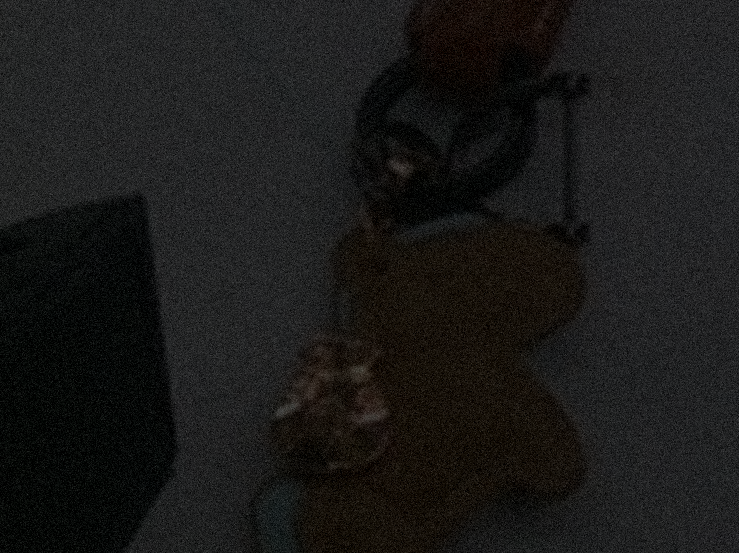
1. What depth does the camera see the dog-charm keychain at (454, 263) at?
Roughly 163 mm
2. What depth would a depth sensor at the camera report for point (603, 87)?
Roughly 183 mm
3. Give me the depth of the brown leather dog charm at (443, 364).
Roughly 156 mm
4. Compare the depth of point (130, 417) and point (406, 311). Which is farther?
Point (406, 311)
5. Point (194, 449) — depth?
Roughly 160 mm
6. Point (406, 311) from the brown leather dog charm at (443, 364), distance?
Roughly 10 mm
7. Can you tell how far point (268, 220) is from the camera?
Roughly 177 mm
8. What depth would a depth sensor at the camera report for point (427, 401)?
Roughly 154 mm
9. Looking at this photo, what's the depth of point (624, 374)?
Roughly 158 mm
